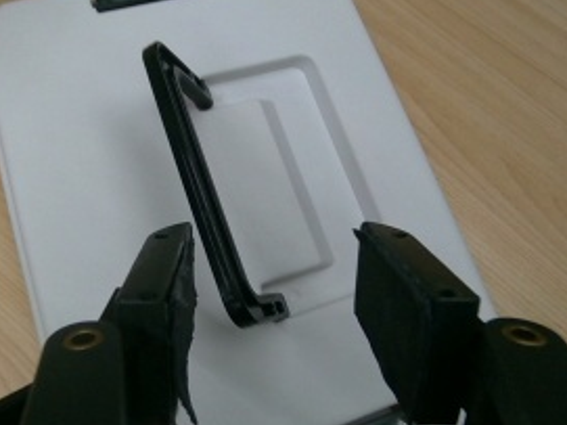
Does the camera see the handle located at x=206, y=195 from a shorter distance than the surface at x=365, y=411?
yes
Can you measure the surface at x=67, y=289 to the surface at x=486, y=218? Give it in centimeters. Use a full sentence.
The surface at x=67, y=289 and the surface at x=486, y=218 are 19.8 centimeters apart.
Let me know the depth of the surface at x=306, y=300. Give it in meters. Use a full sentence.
The surface at x=306, y=300 has a depth from the camera of 0.182 meters.
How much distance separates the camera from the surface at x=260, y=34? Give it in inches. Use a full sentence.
Along the camera's viewing axis, the surface at x=260, y=34 is 8.3 inches out.
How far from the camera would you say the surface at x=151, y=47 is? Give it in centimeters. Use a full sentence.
The surface at x=151, y=47 has a depth from the camera of 15.5 centimeters.
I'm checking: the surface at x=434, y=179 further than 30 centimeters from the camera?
no
